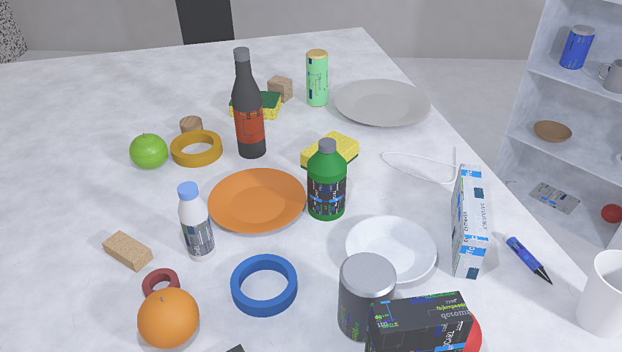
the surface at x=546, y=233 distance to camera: 78.1 centimetres
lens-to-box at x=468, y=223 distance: 67.7 centimetres
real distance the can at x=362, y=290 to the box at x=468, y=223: 22.0 centimetres
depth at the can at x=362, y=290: 55.9 centimetres
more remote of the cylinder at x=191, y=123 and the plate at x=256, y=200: The cylinder
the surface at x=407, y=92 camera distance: 115.1 centimetres
